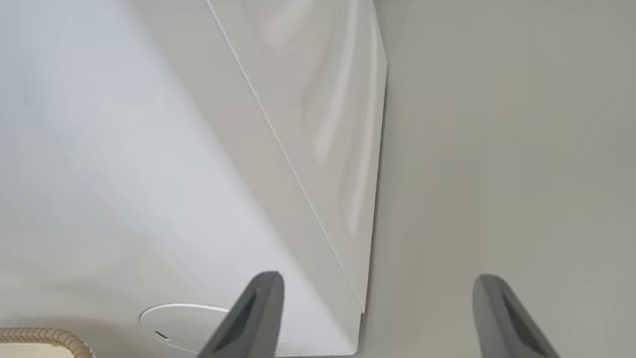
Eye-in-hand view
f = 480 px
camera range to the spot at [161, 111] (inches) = 7.1
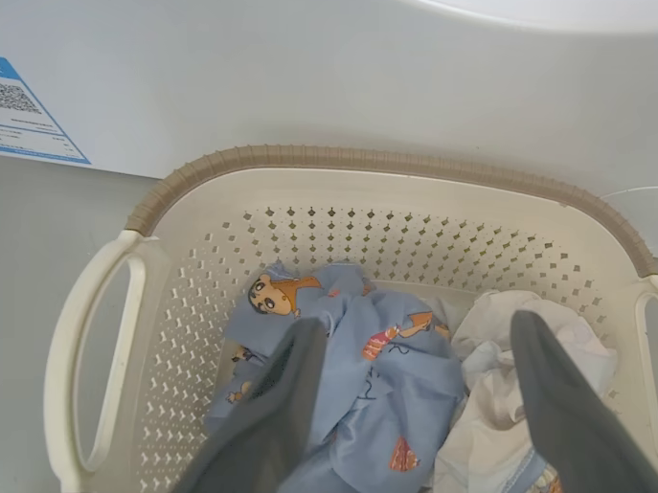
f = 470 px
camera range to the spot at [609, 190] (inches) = 10.7
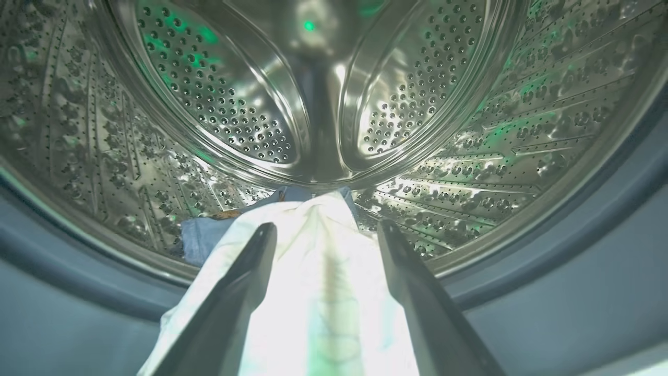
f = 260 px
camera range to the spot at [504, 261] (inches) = 6.4
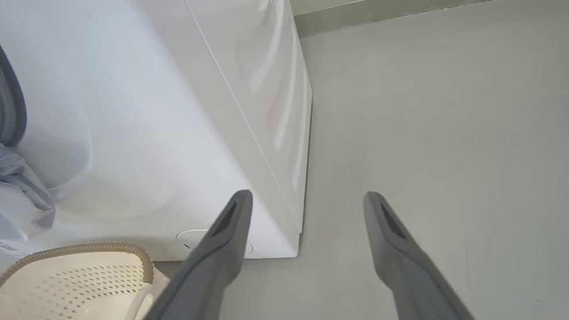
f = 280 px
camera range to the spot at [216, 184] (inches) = 9.9
